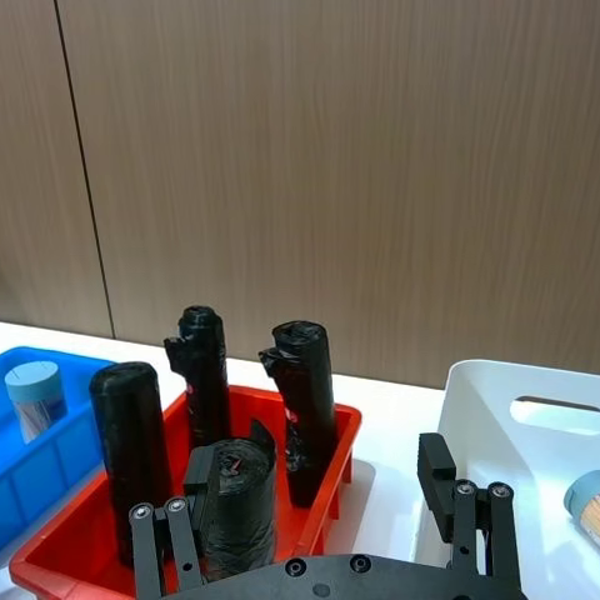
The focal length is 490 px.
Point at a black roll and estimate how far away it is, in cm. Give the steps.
Pixel: (124, 390)
Opposite edges: (105, 467), (166, 459)
Size in pixels = √((166 − 105)² + (467 − 459)²) = 62 px
Physical size ≈ 4.1 cm
Depth = focal length × physical size / size in pixels = 490 × 4.1 / 62 = 32.4 cm
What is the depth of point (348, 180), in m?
0.570
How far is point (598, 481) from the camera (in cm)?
39.3
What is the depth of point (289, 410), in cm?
41.4
